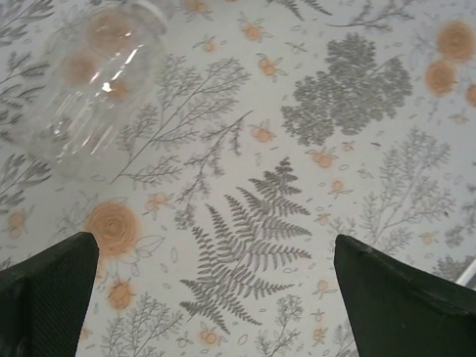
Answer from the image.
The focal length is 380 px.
the plain bottle at (92,85) forward offset from the gripper tips along the gripper's axis = 7.9 inches.
required lateral move for the plain bottle at (92,85) = Left.
